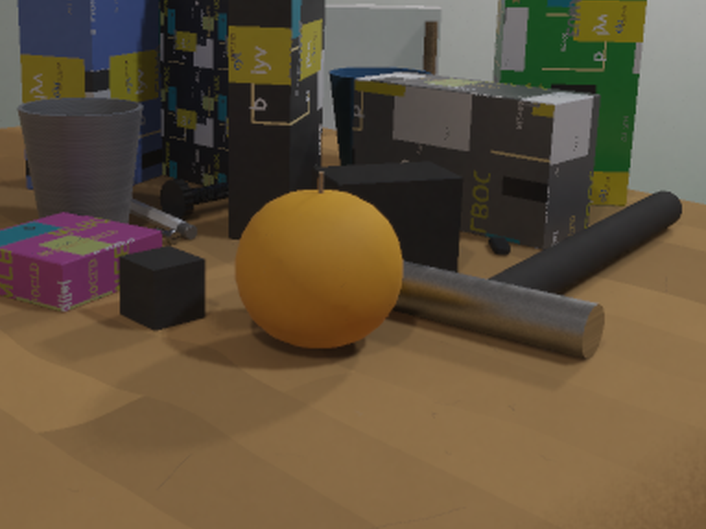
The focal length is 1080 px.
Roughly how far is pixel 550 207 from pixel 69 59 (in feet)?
1.170

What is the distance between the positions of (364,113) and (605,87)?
0.586ft

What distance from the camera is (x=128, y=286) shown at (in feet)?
1.783

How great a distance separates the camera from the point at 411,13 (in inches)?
90.80

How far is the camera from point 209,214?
75.6 centimetres

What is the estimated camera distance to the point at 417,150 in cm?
74.2

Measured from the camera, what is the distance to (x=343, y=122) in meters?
0.863

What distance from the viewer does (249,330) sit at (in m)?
0.539

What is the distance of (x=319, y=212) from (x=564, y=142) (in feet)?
0.835

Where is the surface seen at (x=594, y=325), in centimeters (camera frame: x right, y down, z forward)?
(11.3, 2.8, 51.7)

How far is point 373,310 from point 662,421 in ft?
0.432

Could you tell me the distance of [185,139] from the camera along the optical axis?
84.3cm

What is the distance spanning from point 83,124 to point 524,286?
11.07 inches

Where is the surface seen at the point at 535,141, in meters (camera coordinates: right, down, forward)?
(0.114, -0.078, 0.683)

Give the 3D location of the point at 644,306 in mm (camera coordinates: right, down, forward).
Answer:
(157, 23, 597)

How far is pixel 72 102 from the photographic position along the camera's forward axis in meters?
0.708

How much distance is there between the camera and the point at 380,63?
7.667 ft
